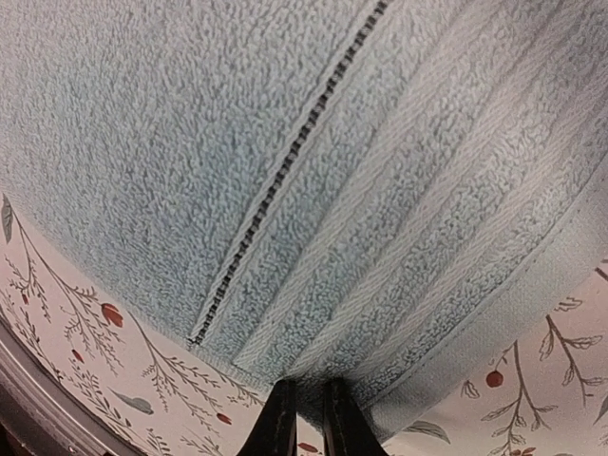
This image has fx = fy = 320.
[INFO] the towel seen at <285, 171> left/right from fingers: left 0.6 cm
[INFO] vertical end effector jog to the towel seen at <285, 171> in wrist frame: up 6.7 cm
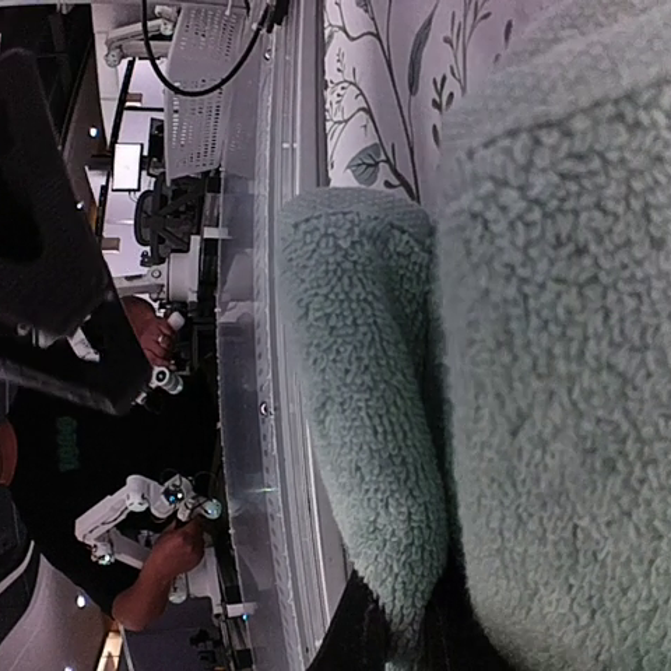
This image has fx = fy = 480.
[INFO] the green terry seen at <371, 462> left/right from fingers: left 0.6 cm
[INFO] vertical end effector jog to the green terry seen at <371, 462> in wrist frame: up 3.7 cm
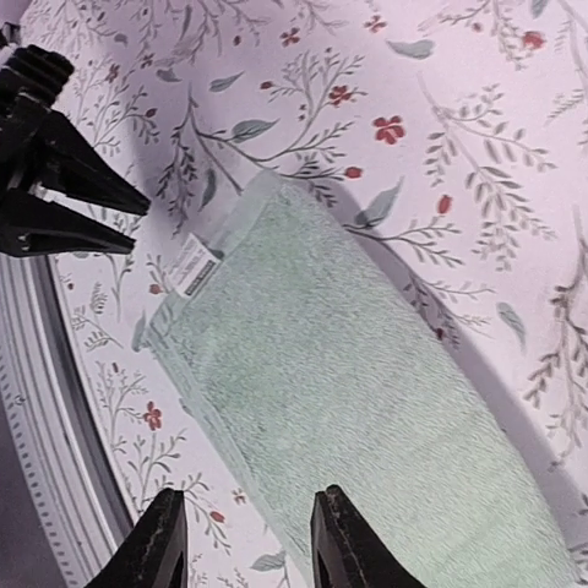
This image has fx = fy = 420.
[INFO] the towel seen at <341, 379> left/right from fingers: right 4.4 cm
